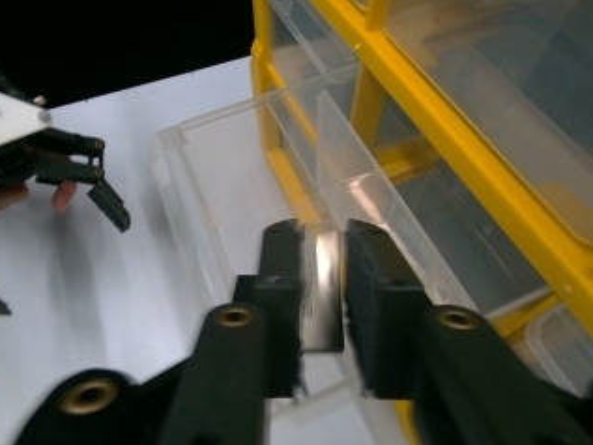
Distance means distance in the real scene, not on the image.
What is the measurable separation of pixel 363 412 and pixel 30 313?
27.6 cm

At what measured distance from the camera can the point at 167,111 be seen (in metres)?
0.450

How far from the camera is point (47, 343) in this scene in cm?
31.2

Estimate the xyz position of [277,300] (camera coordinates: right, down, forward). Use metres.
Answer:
(-0.004, 0.015, 0.077)

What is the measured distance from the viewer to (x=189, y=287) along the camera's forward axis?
1.113 feet

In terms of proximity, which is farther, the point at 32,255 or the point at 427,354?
the point at 32,255

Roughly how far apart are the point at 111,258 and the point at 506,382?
13.95 inches

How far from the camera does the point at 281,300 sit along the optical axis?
0.253 feet

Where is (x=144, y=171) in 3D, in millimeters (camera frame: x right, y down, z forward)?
(-153, -52, 404)

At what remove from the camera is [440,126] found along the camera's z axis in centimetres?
14.2

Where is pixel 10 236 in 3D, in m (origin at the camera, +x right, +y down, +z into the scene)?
(-0.264, 0.013, 0.362)

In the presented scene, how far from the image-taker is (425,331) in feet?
0.223

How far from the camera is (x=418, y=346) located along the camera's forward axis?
0.070 metres

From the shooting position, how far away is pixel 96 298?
0.333 meters

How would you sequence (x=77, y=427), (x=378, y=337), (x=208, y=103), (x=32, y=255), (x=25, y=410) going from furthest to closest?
(x=208, y=103) > (x=32, y=255) > (x=25, y=410) > (x=378, y=337) > (x=77, y=427)

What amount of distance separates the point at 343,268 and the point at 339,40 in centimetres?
13.8

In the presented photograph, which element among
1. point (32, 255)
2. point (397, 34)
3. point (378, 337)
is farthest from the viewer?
point (32, 255)

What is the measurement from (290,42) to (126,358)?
0.261 metres

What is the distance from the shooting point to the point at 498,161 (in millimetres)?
133

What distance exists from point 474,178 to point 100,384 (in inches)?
4.81

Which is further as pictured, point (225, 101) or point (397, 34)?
point (225, 101)

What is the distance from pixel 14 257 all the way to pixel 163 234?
0.134 meters

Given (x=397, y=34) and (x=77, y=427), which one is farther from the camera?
(x=397, y=34)
